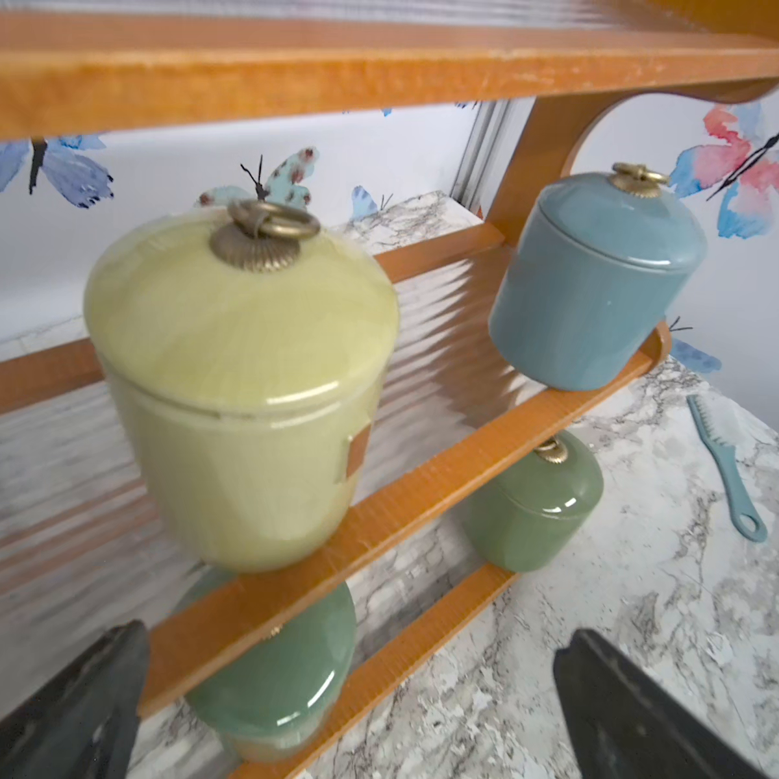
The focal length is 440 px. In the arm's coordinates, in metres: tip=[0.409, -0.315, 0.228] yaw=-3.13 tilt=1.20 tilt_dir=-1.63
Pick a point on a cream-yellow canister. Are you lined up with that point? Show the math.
Cream-yellow canister: pixel (245, 383)
Spot straight below the gripper: (302, 718)
Gap right in the image ≈ -0.027 m
Gap up in the image ≈ 0.036 m
Image right, in the arm's axes = (cos(yaw), sin(yaw)) = (cos(-3.13), sin(-3.13)) = (-1.000, -0.012)
Image up, in the arm's axes = (-sin(yaw), cos(yaw)) = (0.012, -1.000)
Move = gap right × image right + gap up × image up = -0.027 × (-1.000, -0.012) + 0.036 × (0.012, -1.000) = (0.027, -0.036) m
Goal = tip + move = (0.409, -0.315) + (0.027, -0.036) = (0.436, -0.351) m
Distance to move = √(0.027² + (-0.036)²) = 0.045 m
Lined up (within 0.02 m)? 0.045 ≥ 0.02, so no
